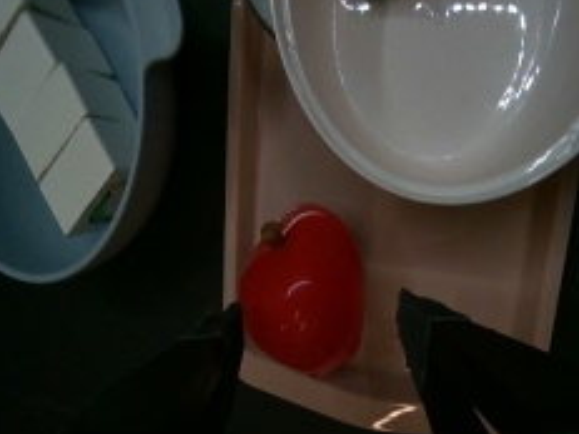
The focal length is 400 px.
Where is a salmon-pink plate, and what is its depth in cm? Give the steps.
Pixel: (520, 302)
Endpoints: (226, 192), (564, 251)
Size in pixels = √((564 - 226)² + (251 - 192)²) = 343 px
Real size ≈ 15.8 cm
Depth = focal length × real size / size in pixels = 400 × 15.8 / 343 = 18.4 cm
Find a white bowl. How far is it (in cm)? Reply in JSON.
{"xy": [457, 76], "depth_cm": 17.1}
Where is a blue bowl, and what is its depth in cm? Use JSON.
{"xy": [156, 141], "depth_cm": 16.7}
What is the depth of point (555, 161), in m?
0.127
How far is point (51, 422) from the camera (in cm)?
26.8
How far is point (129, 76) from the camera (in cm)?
20.5
